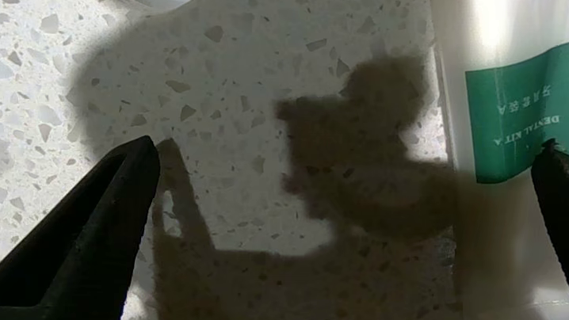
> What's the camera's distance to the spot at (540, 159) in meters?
Roughly 0.119m
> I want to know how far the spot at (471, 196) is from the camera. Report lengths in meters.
Roughly 0.135m
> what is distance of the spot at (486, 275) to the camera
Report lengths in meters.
Roughly 0.142m
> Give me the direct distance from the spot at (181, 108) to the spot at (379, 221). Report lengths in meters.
Roughly 0.061m
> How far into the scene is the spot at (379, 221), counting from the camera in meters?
Roughly 0.142m
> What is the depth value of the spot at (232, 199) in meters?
Roughly 0.143m
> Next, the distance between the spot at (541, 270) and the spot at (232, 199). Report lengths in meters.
Roughly 0.087m
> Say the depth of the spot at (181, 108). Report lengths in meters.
Roughly 0.136m
